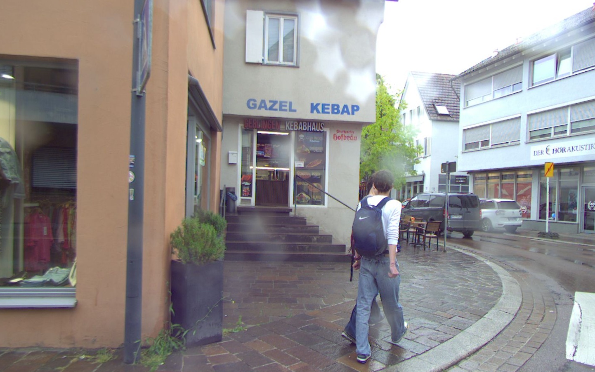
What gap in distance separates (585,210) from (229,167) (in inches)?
784

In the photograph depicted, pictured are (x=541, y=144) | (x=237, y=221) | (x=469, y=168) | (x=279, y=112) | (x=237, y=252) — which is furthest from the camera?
(x=469, y=168)

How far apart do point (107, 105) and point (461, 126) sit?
2582 cm

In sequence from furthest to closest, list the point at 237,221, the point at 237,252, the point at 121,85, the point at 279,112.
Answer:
the point at 279,112
the point at 237,221
the point at 237,252
the point at 121,85

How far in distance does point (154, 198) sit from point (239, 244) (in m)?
5.31

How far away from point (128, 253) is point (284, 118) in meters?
8.12

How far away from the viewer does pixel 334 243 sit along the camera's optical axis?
12.2 feet

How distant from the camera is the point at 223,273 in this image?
30.4 ft

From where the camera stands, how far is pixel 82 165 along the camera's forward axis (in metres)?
3.83

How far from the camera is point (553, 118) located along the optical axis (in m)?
19.9

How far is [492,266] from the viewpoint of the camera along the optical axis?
29.9 feet

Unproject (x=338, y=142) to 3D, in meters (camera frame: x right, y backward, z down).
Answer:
(1.16, -11.45, -1.17)

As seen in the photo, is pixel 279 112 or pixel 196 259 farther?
pixel 279 112

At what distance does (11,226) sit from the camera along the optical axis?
4.66 m

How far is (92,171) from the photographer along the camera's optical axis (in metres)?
3.87

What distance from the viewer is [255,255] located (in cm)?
889

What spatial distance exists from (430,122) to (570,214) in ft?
37.9

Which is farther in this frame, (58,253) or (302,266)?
(302,266)

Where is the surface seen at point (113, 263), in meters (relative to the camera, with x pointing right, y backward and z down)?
(-1.75, -3.86, 0.71)

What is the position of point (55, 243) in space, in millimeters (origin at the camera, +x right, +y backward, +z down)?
(-3392, -5705, 773)

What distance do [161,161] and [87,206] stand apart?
0.80m

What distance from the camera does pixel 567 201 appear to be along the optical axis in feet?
66.2

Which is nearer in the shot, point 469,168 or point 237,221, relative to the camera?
point 237,221
